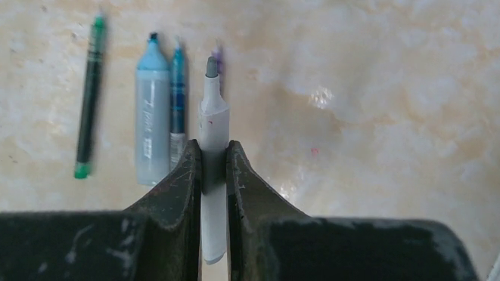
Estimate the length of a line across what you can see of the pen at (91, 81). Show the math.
Physical span ≈ 11.8 cm
Edges: (80, 178), (100, 13)
Span in pixels = sqrt((100 - 80)^2 + (178 - 13)^2) = 166 px
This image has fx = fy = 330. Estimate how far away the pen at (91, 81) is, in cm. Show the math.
Depth = focal length * physical span / span in pixels = 330 * 11.8 / 166 = 23.5 cm
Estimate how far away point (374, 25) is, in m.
0.201
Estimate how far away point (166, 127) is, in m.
0.217
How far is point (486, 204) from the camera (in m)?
0.203
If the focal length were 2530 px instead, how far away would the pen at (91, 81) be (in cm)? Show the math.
Depth = focal length * physical span / span in pixels = 2530 * 11.8 / 166 = 179.8 cm
